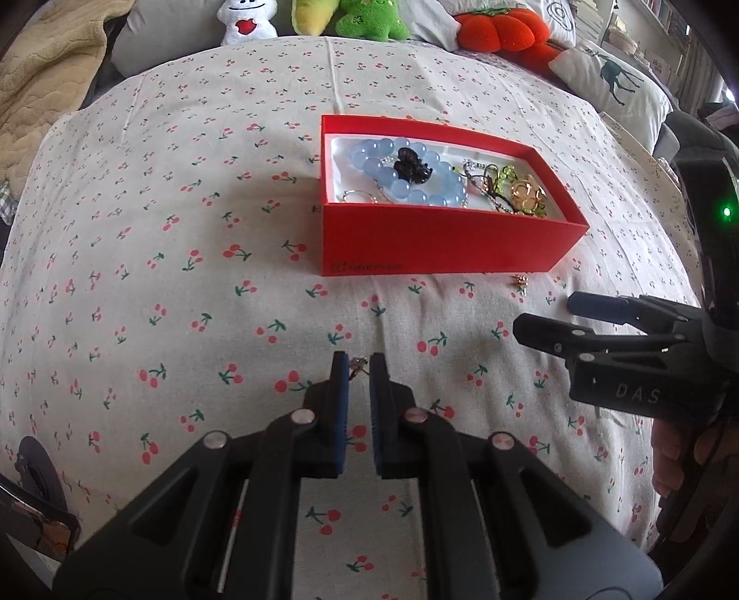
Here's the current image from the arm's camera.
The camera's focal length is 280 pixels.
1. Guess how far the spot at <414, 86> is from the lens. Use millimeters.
294 mm
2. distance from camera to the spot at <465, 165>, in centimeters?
17.5 cm
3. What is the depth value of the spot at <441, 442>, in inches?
2.6 in
